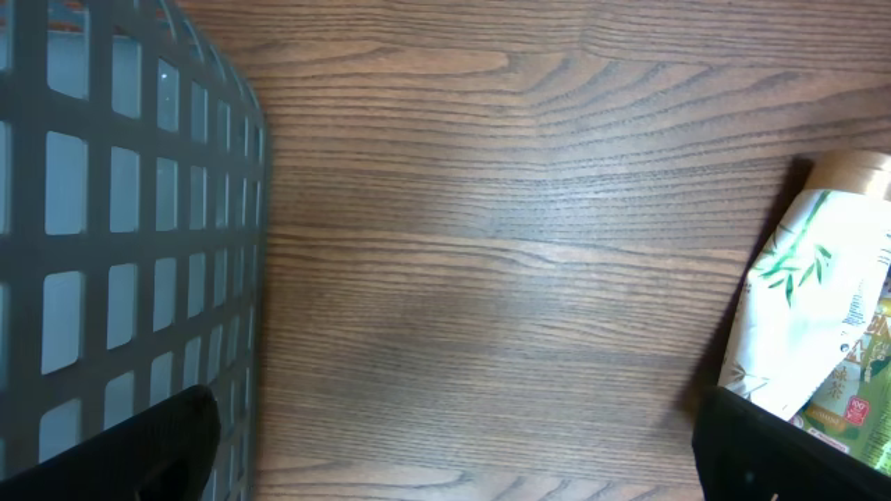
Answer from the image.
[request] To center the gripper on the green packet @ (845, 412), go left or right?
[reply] Right.
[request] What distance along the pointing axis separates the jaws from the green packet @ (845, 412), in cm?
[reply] 12.9 cm.
